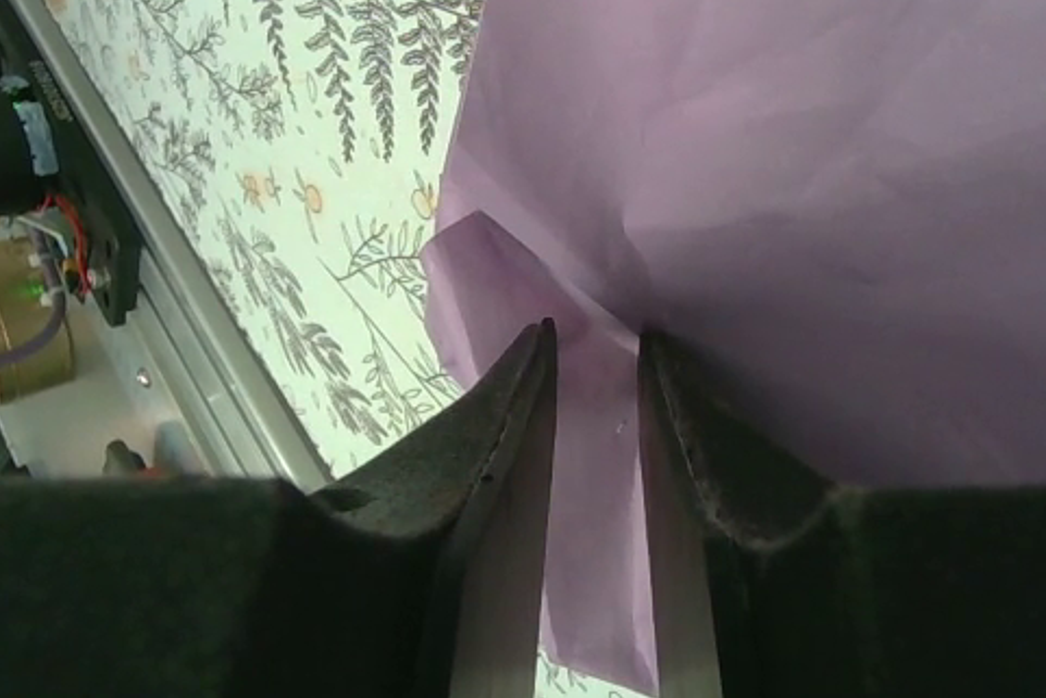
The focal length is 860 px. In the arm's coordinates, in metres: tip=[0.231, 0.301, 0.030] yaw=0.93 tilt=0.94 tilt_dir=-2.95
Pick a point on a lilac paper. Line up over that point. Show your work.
Lilac paper: pixel (883, 79)
Where the gripper would land: (655, 323)
Offset right in the picture ~ 0.041 m
Offset up in the picture ~ 0.048 m
Picture right, in the arm's axes = (cos(yaw), sin(yaw)) = (cos(0.93), sin(0.93)) = (0.598, 0.802)
Picture up, in the arm's axes = (-sin(yaw), cos(yaw)) = (-0.802, 0.598)
Move = offset right * picture right + offset up * picture up = 0.041 * (0.598, 0.802) + 0.048 * (-0.802, 0.598) = (-0.014, 0.062) m
Goal = tip + move = (0.231, 0.301) + (-0.014, 0.062) = (0.217, 0.363) m
Distance to move = sqrt((-0.014)**2 + 0.062**2) = 0.064 m
Lined up before the move (within 0.02 m)? 0.064 >= 0.02, so no
